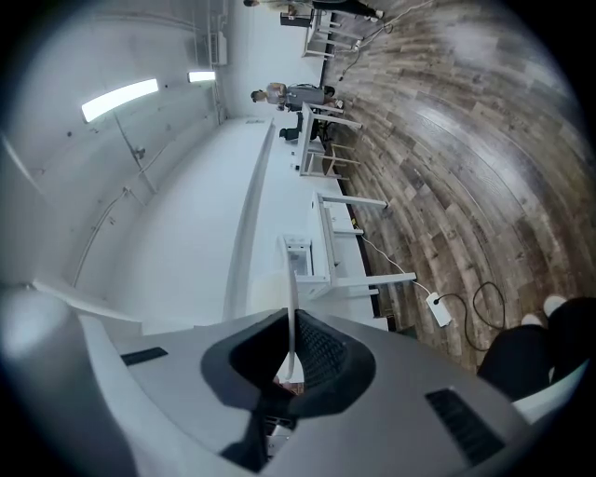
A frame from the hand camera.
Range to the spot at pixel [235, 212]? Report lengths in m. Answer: 1.47 m
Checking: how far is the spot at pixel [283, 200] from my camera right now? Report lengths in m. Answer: 1.83 m
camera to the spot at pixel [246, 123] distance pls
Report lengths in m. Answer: 3.07 m
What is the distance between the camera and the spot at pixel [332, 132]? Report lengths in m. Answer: 2.49 m
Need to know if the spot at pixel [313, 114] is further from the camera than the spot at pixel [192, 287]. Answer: yes
